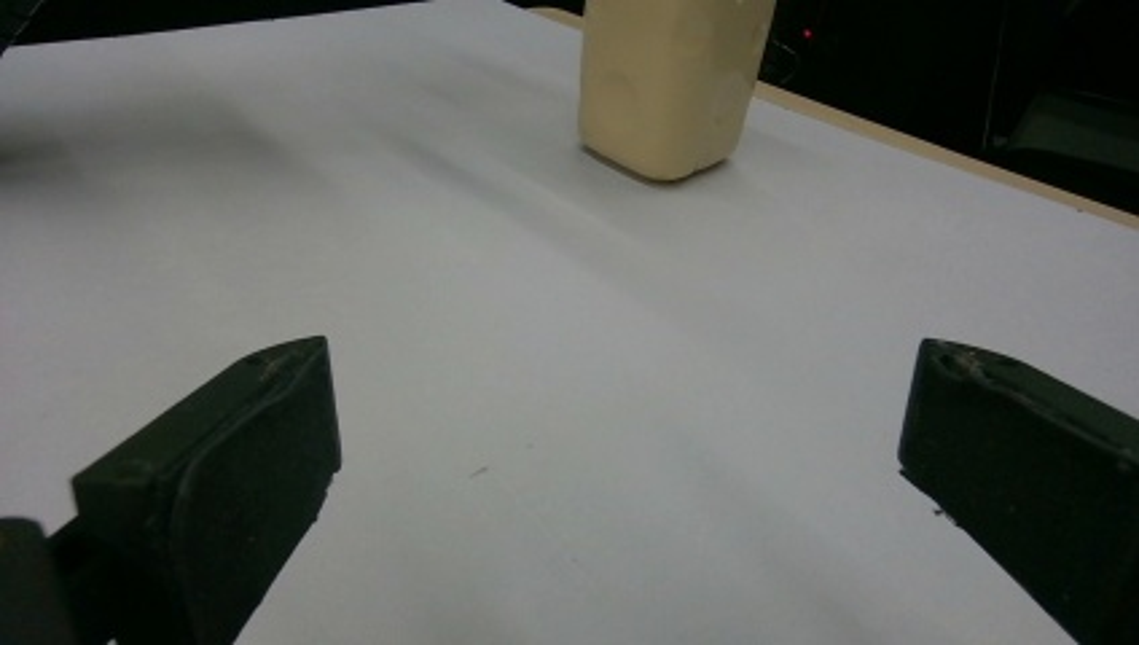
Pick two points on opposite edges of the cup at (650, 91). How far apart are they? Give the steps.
Actual size ≈ 9.9 cm
Endpoints: (581, 91), (753, 91)
Size in pixels = 753 − 581 = 172 px
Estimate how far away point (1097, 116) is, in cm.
127.1
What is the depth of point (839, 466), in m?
0.197
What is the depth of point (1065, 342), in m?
0.254
